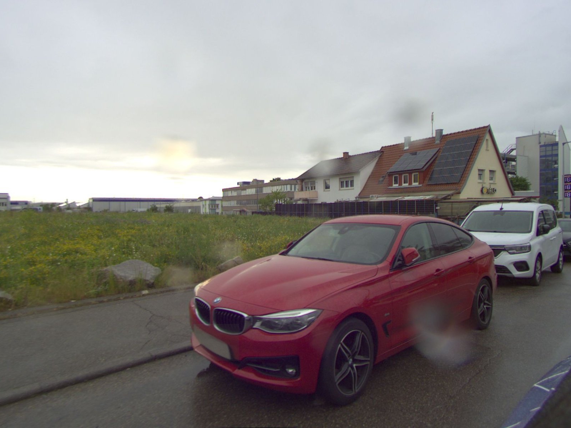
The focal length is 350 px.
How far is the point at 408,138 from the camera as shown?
131 ft

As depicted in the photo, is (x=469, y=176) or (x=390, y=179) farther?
(x=390, y=179)

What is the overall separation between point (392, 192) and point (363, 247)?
3300 cm

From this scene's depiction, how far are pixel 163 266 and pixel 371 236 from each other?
4037mm

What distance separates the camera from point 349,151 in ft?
158

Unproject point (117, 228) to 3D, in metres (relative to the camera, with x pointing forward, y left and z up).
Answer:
(14.85, 7.25, -0.62)

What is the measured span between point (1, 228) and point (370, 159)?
119 ft

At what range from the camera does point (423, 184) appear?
34.7 meters

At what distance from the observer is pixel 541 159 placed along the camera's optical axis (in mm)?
83879

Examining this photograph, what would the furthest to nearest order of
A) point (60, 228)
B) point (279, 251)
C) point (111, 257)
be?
point (60, 228), point (111, 257), point (279, 251)

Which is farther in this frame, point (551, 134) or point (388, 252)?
point (551, 134)

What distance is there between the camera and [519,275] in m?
7.72

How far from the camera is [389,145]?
42.5 meters

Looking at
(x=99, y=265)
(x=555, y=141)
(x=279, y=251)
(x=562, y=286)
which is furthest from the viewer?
(x=555, y=141)

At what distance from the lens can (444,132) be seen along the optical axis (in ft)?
121

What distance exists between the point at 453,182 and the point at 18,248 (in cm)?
3196

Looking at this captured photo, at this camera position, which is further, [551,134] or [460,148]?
[551,134]

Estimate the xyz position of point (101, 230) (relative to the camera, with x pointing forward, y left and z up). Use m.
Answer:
(14.95, 8.01, -0.69)

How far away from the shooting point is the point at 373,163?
41.8 meters

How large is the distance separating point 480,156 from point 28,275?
34.8 m

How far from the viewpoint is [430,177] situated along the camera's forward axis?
114 feet

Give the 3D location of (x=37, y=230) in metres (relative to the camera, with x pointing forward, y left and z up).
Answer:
(13.69, 10.04, -0.63)

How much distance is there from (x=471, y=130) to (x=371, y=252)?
3452 cm
